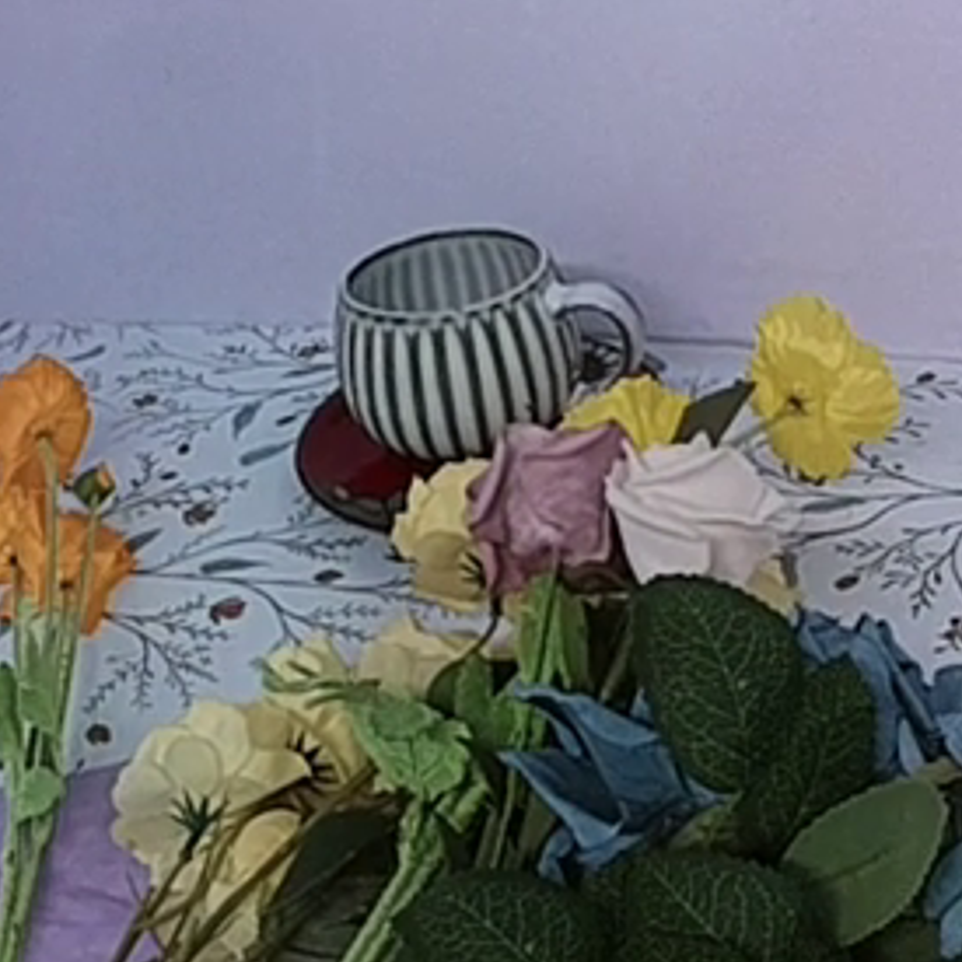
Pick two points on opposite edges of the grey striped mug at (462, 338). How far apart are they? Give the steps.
True span ≈ 10.8 cm
Edges: (343, 394), (587, 280)
Span in pixels = sqrt((587 - 343)^2 + (394 - 280)^2) = 269 px
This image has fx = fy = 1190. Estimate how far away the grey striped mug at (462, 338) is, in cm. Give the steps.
Depth = focal length * true span / span in pixels = 1190 * 10.8 / 269 = 47.8 cm
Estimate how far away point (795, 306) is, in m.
0.407
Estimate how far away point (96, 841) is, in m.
0.366
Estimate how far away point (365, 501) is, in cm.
47.8
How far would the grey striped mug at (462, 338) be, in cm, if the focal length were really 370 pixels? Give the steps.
Depth = focal length * true span / span in pixels = 370 * 10.8 / 269 = 14.9 cm
